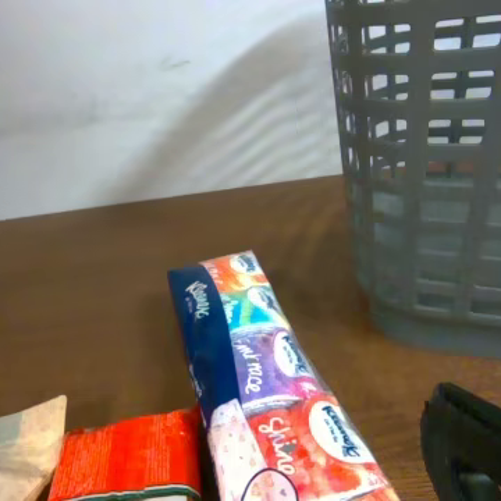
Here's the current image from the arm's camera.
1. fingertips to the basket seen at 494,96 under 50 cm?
yes
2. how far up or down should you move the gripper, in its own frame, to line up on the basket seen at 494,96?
up: 4.6 cm
